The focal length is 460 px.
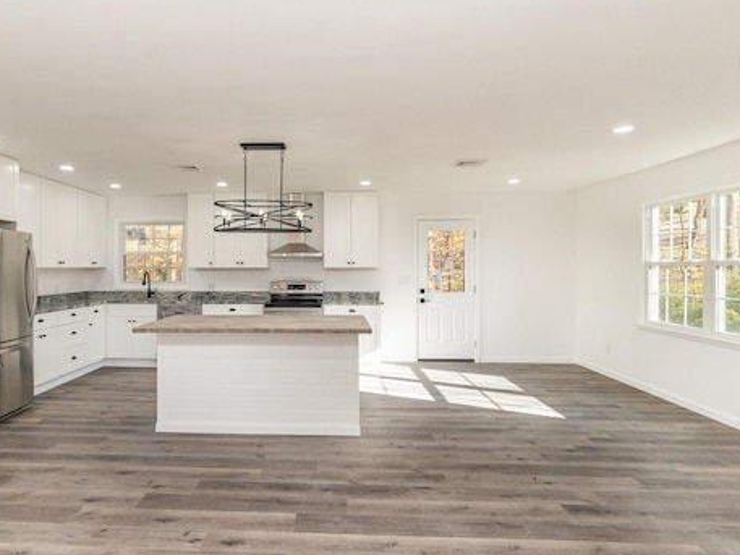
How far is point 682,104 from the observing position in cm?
318

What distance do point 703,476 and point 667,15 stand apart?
9.21ft

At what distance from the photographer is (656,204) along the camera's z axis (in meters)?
5.23

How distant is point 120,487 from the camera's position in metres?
2.69

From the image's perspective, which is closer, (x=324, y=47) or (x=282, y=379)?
(x=324, y=47)

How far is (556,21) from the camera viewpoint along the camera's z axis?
2.06 metres

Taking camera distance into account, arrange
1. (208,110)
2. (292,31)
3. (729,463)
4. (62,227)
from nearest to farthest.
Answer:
(292,31), (208,110), (729,463), (62,227)

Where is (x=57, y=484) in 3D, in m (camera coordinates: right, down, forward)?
(-1.96, 1.30, 2.69)

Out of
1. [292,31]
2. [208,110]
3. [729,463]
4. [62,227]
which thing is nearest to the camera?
[292,31]

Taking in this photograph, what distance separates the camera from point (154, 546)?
2.14 m

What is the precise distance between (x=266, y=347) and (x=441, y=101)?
2.25m

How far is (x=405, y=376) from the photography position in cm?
577

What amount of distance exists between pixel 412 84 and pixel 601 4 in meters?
0.99

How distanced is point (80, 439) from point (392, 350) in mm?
4093

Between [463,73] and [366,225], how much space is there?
379cm

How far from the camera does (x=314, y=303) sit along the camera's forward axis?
20.7 ft

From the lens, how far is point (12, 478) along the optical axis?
2.74 meters

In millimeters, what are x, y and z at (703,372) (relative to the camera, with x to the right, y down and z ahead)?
(3016, 872, 4595)

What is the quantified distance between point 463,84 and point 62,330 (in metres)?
5.01

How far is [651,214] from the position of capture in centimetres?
537

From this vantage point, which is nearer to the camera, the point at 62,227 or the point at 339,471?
the point at 339,471

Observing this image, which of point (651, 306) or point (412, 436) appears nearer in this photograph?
point (412, 436)

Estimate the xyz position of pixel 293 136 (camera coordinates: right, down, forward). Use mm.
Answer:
(-619, -1119, 3594)
